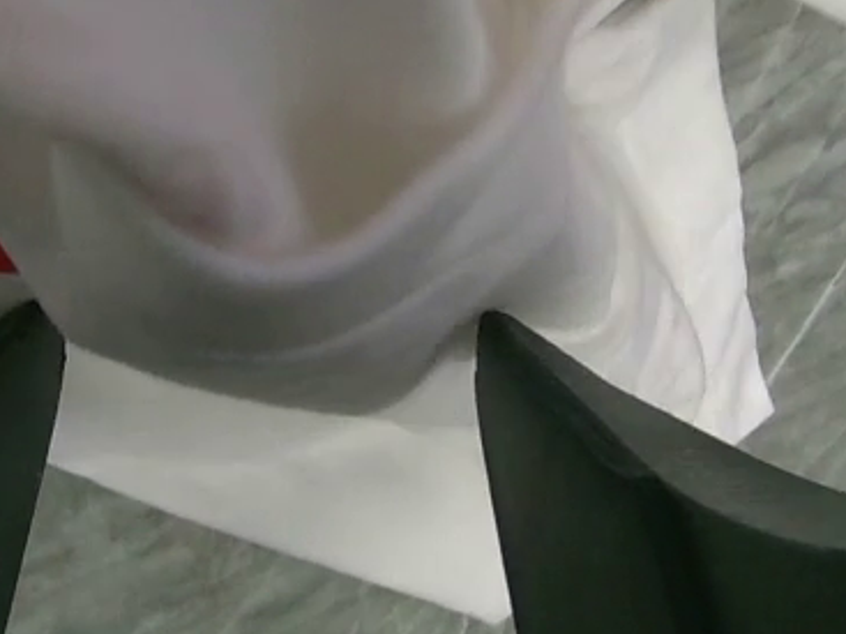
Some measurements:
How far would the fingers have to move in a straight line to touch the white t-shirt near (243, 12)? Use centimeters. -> 6.9
